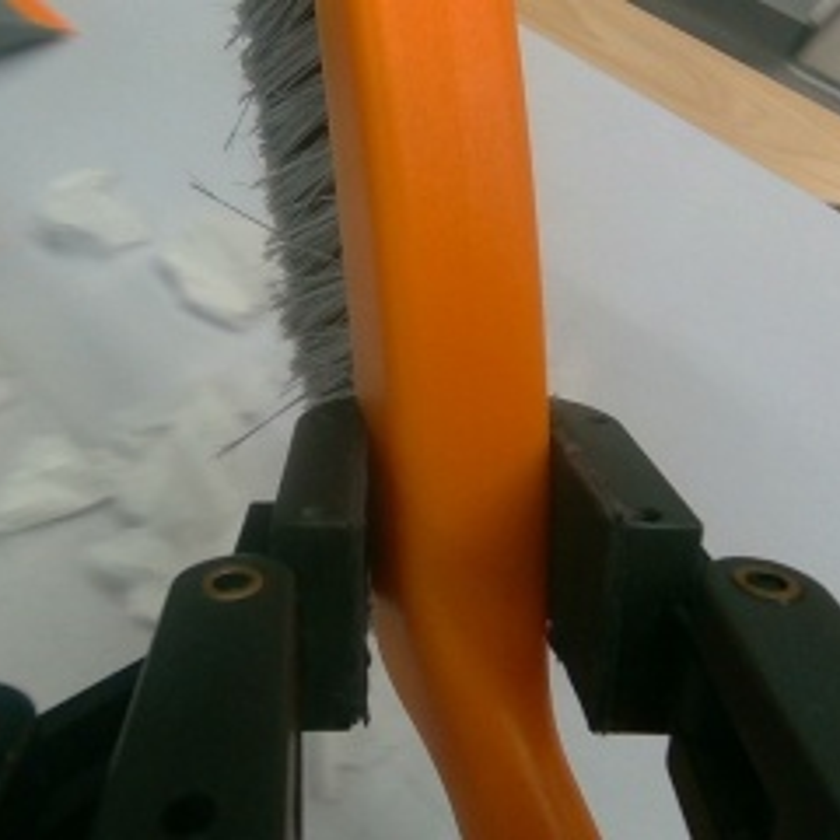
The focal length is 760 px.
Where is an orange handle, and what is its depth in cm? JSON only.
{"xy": [439, 330], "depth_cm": 8.7}
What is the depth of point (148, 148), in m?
0.32
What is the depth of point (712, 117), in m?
0.40
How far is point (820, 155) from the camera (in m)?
0.40
